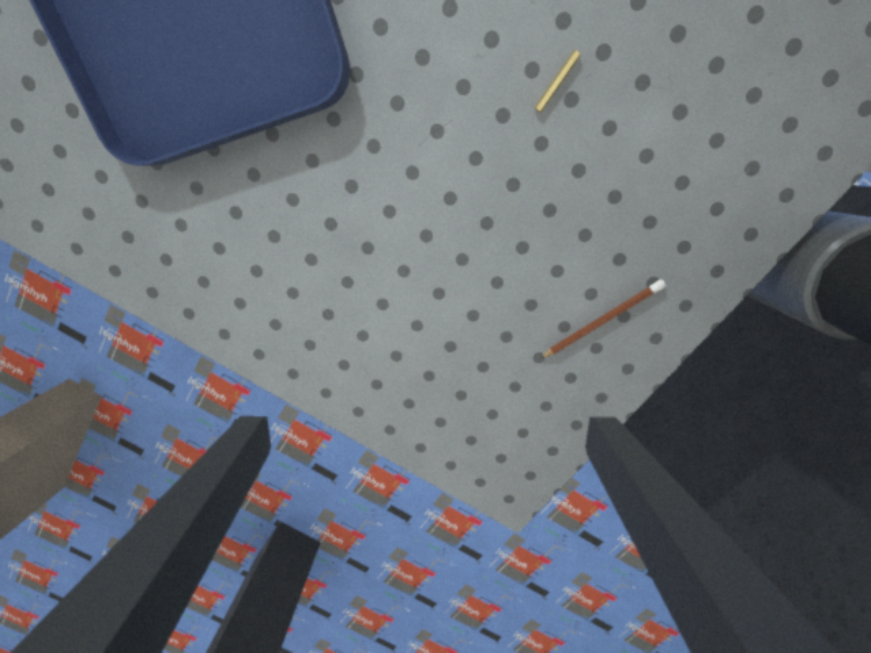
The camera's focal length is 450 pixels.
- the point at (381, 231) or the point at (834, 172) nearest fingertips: The point at (381, 231).
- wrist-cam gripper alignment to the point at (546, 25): 79 mm to the right / 154 mm up.
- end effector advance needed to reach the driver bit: 245 mm.
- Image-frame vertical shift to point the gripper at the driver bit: Up.
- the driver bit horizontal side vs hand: Right.
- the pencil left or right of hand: Right.
